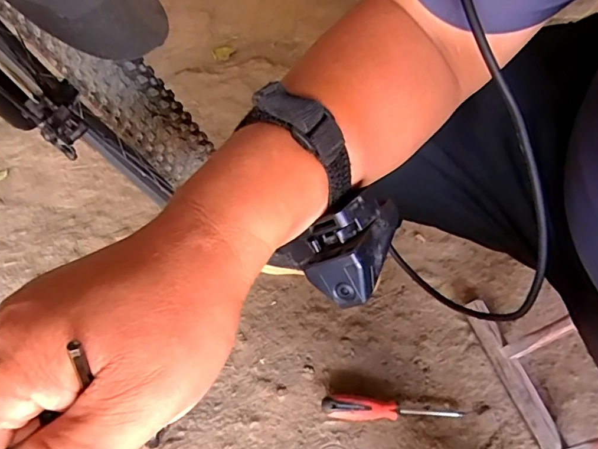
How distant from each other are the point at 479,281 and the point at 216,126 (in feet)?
1.986

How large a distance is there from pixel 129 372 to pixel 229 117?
91.4 cm

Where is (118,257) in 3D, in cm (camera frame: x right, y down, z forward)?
(-6.7, 1.2, 16.9)

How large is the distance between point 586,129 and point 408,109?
0.440 feet

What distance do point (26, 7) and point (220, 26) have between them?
3.469ft

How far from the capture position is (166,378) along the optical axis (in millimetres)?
152

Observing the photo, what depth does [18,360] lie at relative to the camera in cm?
14.2

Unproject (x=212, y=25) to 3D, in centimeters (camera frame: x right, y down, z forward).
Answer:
(-23.0, -52.8, 122.2)

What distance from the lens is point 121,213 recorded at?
87.9 centimetres

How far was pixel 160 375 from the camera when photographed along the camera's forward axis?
151 millimetres

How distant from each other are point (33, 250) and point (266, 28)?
31.76 inches

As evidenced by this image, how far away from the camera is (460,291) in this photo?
0.798 meters

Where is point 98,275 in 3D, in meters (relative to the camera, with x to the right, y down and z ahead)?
(-0.071, 0.018, 0.161)

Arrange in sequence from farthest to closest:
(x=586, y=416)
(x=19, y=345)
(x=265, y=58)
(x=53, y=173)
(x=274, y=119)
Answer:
(x=265, y=58)
(x=53, y=173)
(x=586, y=416)
(x=274, y=119)
(x=19, y=345)

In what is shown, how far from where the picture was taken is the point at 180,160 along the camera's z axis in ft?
1.202

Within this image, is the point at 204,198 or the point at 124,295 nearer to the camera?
the point at 124,295

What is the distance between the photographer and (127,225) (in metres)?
0.835

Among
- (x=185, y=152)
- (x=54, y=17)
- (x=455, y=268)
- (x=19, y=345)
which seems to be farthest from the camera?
(x=455, y=268)

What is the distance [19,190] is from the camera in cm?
92.2

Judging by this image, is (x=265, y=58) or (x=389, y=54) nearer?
(x=389, y=54)

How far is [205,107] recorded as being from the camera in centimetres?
101.8

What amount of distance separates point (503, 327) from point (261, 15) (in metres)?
0.980

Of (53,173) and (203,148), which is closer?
(203,148)
